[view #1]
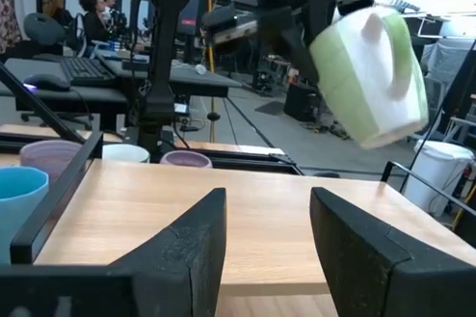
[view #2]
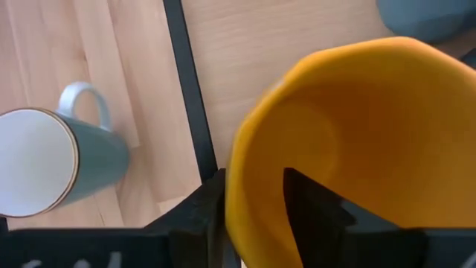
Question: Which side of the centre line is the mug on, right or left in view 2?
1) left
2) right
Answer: 1)

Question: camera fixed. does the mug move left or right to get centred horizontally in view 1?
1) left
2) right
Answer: 1)

